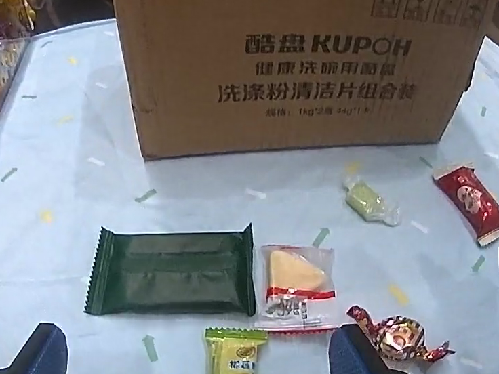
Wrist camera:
If something is placed just right of the yellow wedge in the picture, is it on the side of the yellow wedge that faces the dark green wrapper? no
Suppose the light green snack packet at [234, 370] is dragged straight away from the twisted foil candy at [400, 337]. Which way does it move in the camera's view, right or left? left
If a vertical crop line were drawn between the yellow wedge and the twisted foil candy at [400, 337], which side, right or left, should you keep to retain the yellow wedge? left
Printing this photo line by line beginning at the top, would the light green snack packet at [234, 370] start printing earlier than the yellow wedge? no
